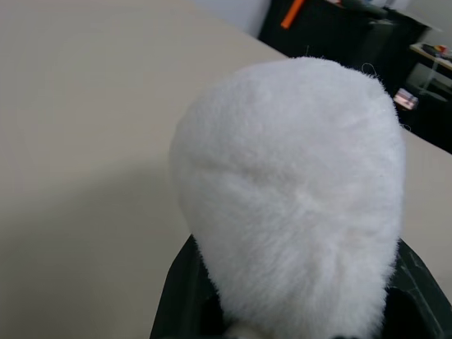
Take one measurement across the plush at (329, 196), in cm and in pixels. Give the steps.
Actual span ≈ 4.8 cm
Edge pixels: (198, 247), (404, 168)
Span in the image = √((404 − 198)² + (247 − 168)²) = 221 px
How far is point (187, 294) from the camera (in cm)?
6.2
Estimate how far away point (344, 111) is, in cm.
7.0
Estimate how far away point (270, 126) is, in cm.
6.5
